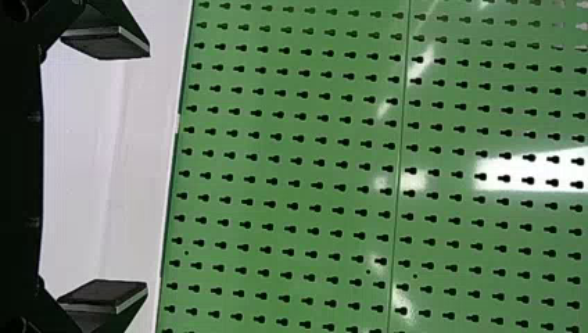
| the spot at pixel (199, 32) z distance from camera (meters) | 0.61 |
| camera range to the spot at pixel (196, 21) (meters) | 0.61 |
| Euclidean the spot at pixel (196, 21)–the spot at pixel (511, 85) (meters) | 0.64 |
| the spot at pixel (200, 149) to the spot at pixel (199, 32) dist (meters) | 0.24 |
